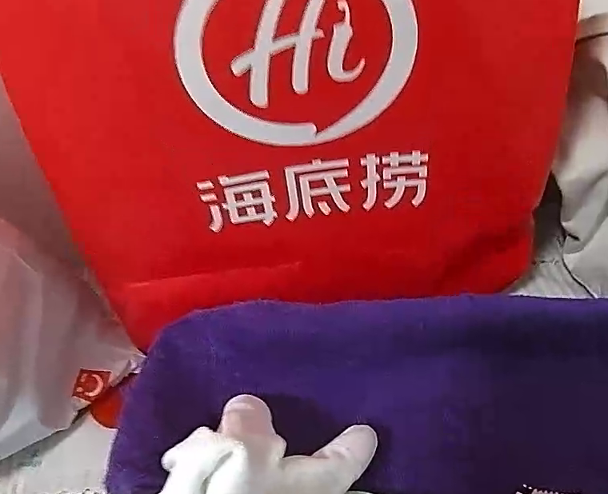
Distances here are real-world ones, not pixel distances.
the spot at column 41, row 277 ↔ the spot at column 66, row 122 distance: 8.9 centimetres
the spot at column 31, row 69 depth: 16.1 centimetres
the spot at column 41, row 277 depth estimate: 22.7 centimetres
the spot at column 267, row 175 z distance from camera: 20.2 centimetres
